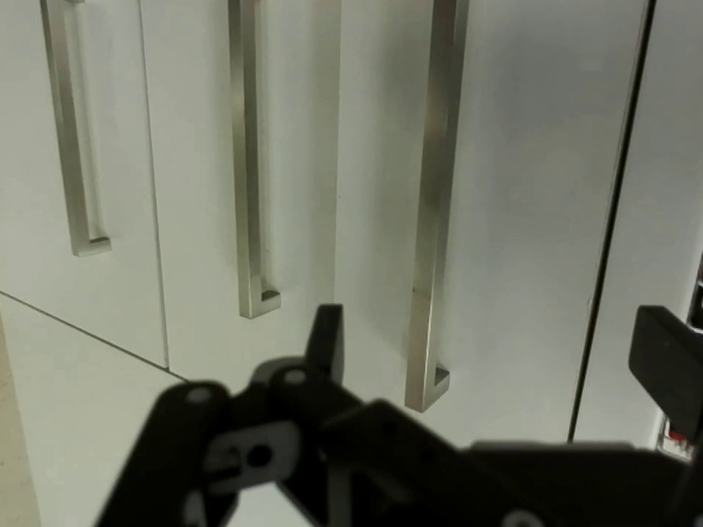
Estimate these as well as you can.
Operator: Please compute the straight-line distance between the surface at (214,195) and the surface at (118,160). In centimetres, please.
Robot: The direct distance between the surface at (214,195) and the surface at (118,160) works out to 12.8 cm.
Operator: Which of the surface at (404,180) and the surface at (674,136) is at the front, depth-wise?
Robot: Between the surface at (404,180) and the surface at (674,136), the one more in the foreground is the surface at (674,136).
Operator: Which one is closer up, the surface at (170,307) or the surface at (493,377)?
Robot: From the camera's viewpoint, the closer of the surface at (170,307) and the surface at (493,377) is the surface at (493,377).
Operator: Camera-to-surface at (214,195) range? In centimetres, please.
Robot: From where the picture was taken, the surface at (214,195) is about 44.4 cm away.
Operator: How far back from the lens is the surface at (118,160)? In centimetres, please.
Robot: In this image, the depth of the surface at (118,160) is roughly 50.9 cm.
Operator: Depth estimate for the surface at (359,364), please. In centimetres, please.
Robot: In this image, the depth of the surface at (359,364) is roughly 34.9 cm.
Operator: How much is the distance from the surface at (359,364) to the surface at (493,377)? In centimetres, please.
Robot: The 3D distance between the surface at (359,364) and the surface at (493,377) comes to 9.0 cm.
